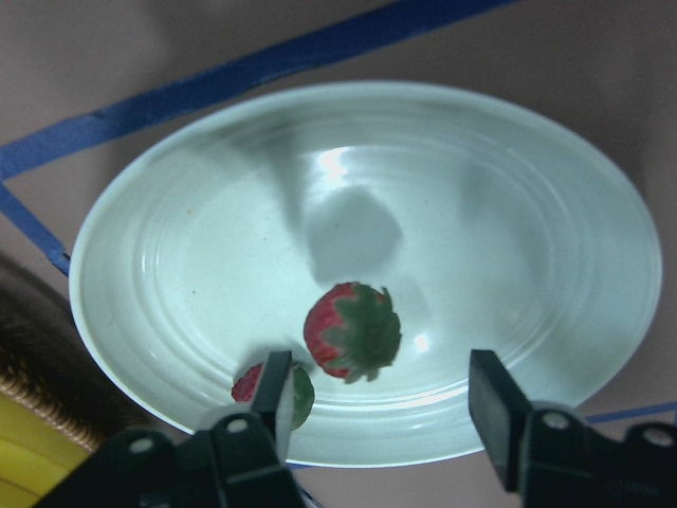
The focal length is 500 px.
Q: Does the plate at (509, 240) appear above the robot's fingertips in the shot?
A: yes
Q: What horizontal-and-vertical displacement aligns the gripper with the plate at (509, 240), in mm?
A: right 43 mm, then up 40 mm
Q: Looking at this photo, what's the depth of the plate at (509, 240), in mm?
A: about 168 mm
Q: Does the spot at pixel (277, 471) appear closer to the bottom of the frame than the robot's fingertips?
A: yes
